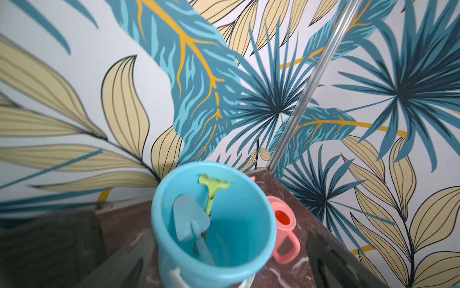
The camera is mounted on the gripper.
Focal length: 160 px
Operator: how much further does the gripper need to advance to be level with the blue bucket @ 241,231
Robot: About 18.0 cm.
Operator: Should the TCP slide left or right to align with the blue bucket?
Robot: Right.
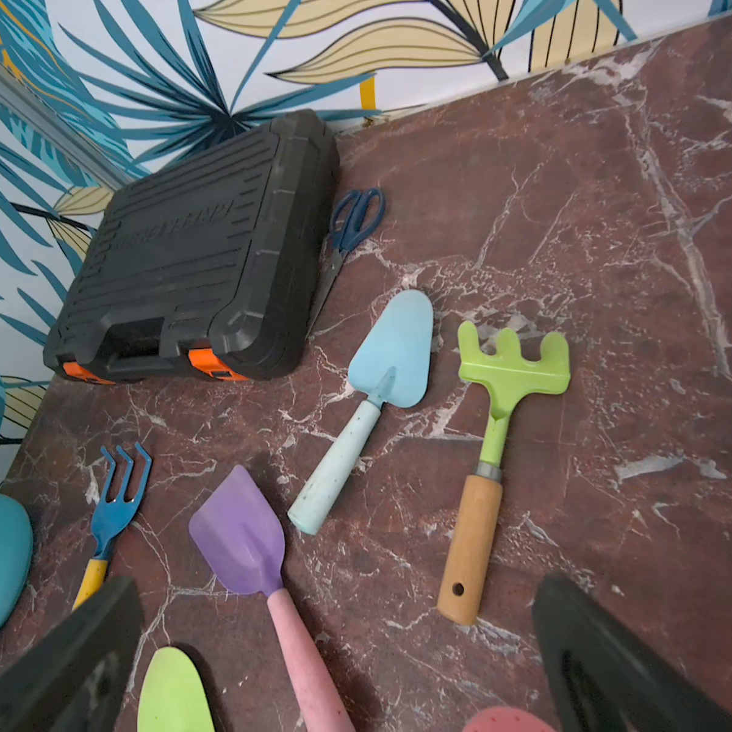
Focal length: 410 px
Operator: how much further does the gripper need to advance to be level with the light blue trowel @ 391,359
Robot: About 24.3 cm.
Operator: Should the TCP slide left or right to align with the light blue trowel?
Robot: Right.
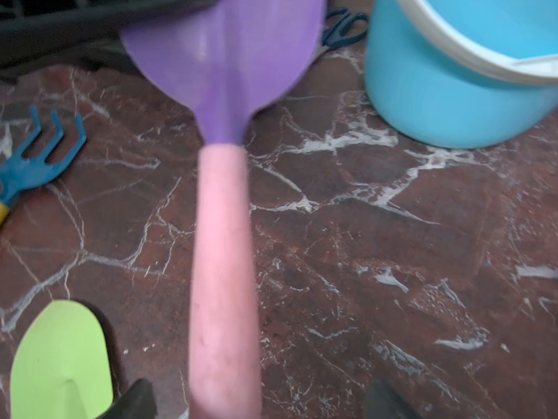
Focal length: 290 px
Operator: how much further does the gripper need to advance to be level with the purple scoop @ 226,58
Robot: About 5.4 cm.
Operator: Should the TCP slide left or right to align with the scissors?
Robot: Right.
